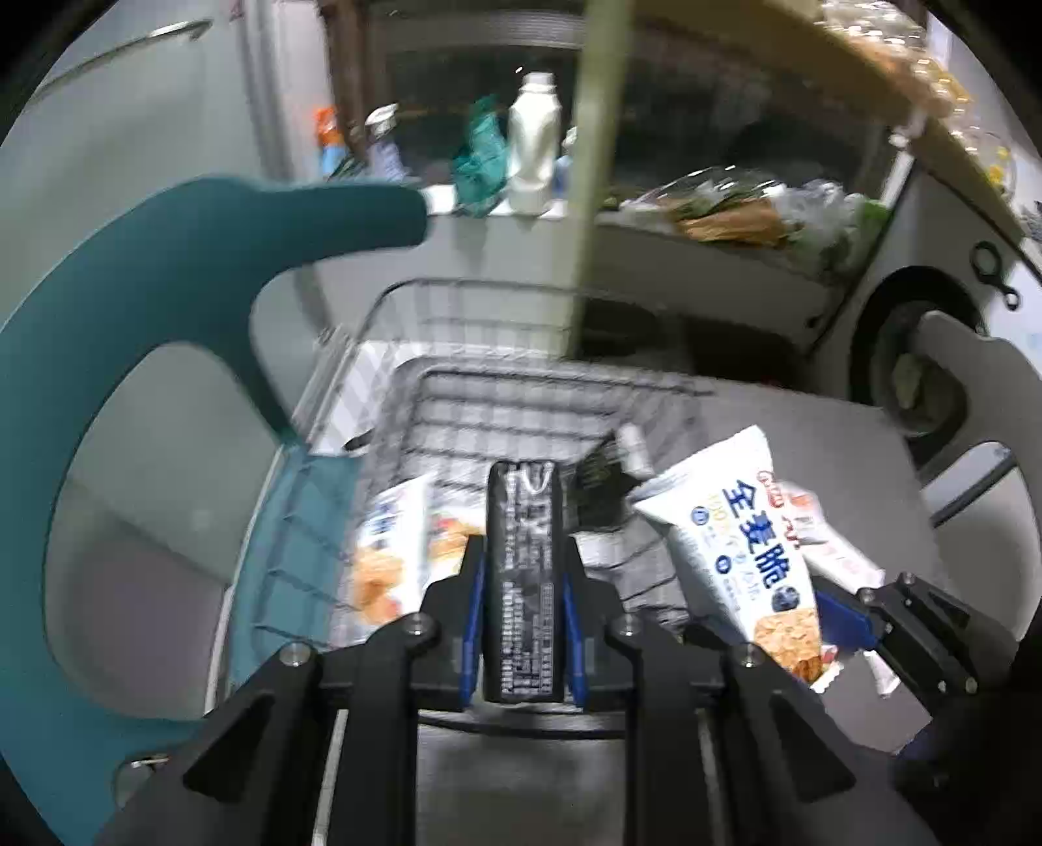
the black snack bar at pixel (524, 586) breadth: 0.018m
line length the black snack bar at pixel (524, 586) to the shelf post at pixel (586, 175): 0.399m
